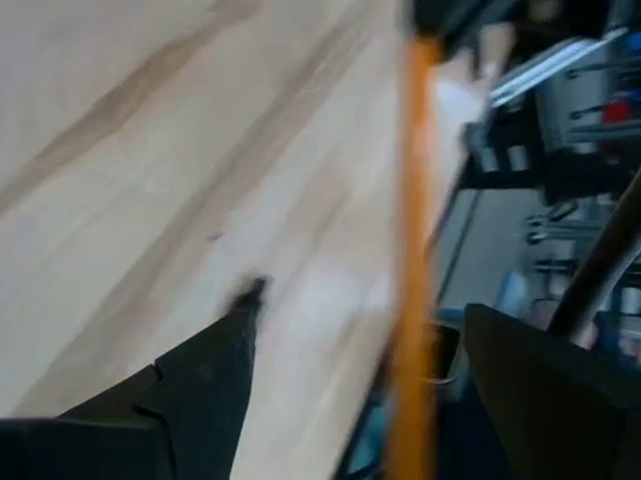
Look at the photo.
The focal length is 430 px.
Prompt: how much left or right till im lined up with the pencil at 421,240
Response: About 1.2 cm right.

